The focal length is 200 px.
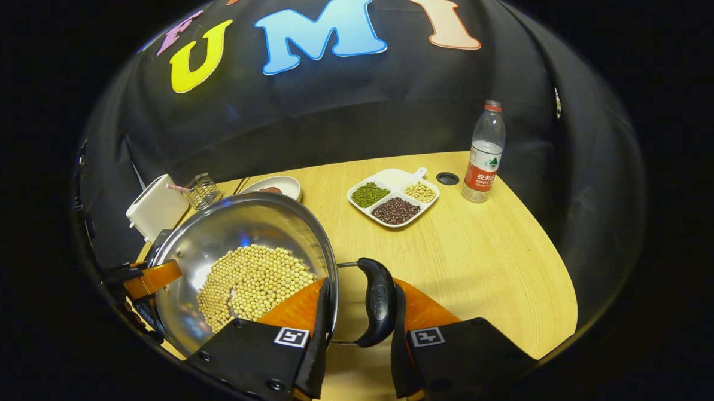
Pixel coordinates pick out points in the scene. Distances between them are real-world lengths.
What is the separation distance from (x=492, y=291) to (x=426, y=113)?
1.721 ft

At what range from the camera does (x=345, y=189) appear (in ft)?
1.519

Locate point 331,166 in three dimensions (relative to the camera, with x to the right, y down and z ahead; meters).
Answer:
(-0.076, -0.117, 0.572)

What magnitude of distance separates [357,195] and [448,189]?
0.207 metres

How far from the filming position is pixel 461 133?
1.695 ft

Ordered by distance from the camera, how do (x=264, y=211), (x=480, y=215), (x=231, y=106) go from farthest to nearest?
(x=231, y=106) > (x=480, y=215) > (x=264, y=211)

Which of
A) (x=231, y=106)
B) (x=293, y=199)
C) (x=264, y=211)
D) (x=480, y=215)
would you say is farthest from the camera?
(x=231, y=106)

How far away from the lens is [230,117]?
0.489 metres

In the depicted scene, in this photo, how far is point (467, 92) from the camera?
0.419 m

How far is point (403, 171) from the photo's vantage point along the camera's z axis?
0.456 m

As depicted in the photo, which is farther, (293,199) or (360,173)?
(360,173)

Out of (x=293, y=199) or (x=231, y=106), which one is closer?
(x=293, y=199)

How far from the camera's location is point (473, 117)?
474 millimetres

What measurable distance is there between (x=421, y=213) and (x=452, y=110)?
38.7cm

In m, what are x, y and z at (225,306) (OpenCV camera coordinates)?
(-0.166, 0.154, 0.166)

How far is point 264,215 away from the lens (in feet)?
0.756

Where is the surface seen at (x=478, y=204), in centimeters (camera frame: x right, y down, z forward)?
(25.3, 0.9, 34.5)

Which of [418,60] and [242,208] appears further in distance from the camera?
[418,60]

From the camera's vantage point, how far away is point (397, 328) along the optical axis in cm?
7.4

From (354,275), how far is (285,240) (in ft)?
0.389

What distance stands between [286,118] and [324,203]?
1.087 ft

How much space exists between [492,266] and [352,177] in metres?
0.400

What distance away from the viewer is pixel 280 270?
0.669ft
